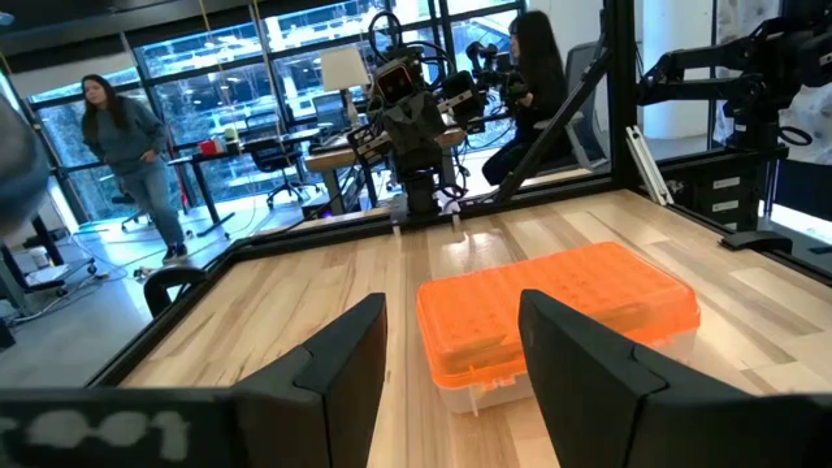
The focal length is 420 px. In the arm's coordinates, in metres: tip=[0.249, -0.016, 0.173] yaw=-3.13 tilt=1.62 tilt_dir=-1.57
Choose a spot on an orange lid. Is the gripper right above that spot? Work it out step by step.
Orange lid: pixel (596, 277)
Going straight down, the gripper lands: below the picture
Offset right in the picture: about 0.121 m
Offset up in the picture: about 0.232 m
Picture right, in the arm's axes = (cos(yaw), sin(yaw)) = (cos(-3.13), sin(-3.13)) = (-1.000, -0.012)
Picture up, in the arm's axes = (-sin(yaw), cos(yaw)) = (0.012, -1.000)
Move = offset right * picture right + offset up * picture up = 0.121 * (-1.000, -0.012) + 0.232 * (0.012, -1.000) = (-0.118, -0.233) m
Goal = tip + move = (0.249, -0.016) + (-0.118, -0.233) = (0.131, -0.249) m
Length of the move = sqrt((-0.118)^2 + (-0.233)^2) = 0.261 m
Lined up (within 0.02 m)? 0.261 >= 0.02, so no
